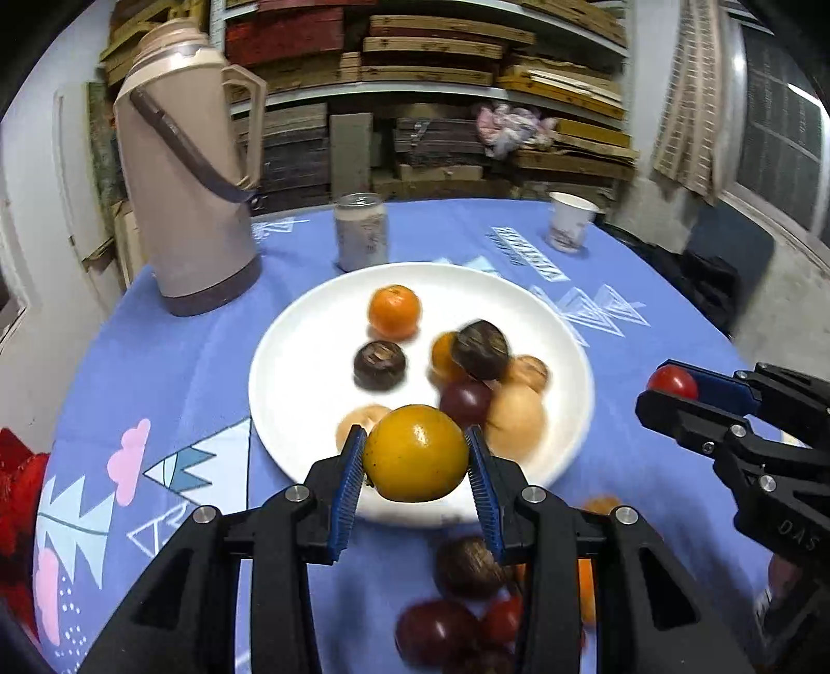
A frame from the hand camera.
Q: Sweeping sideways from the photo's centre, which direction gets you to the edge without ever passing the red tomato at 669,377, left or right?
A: left
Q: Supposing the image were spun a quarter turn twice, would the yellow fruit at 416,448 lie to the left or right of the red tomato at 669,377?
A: right
